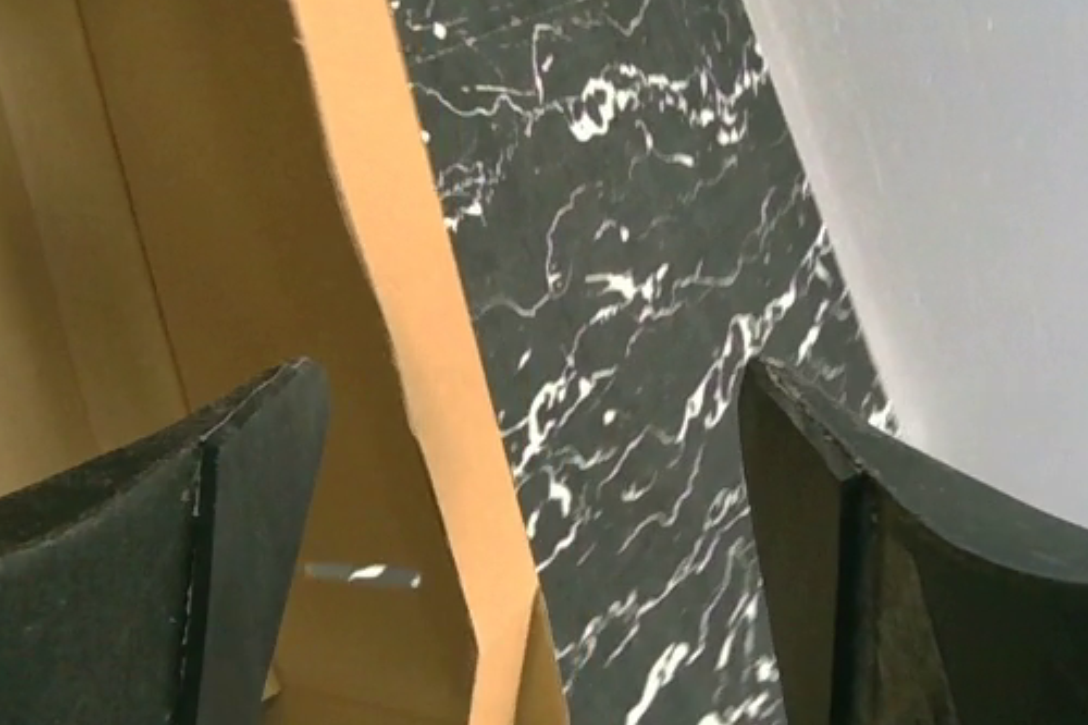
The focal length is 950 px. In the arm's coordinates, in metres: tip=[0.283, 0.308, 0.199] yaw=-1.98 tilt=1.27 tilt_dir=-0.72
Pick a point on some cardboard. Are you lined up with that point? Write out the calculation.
Cardboard: at (46, 175)
Going straight down, the gripper lands at: (99, 452)
Gap right in the image: about -0.025 m
Gap up in the image: about 0.078 m
Image right, in the arm's axes = (cos(yaw), sin(yaw)) = (cos(-1.98), sin(-1.98)) = (-0.398, -0.917)
Image up, in the arm's axes = (-sin(yaw), cos(yaw)) = (0.917, -0.398)
Move = gap right * image right + gap up * image up = -0.025 * (-0.398, -0.917) + 0.078 * (0.917, -0.398) = (0.081, -0.008) m
Target = tip + move = (0.283, 0.308) + (0.081, -0.008) = (0.364, 0.300) m
Length of the move = sqrt(0.081^2 + (-0.008)^2) = 0.081 m
Lined up (within 0.02 m)? 0.081 >= 0.02, so no
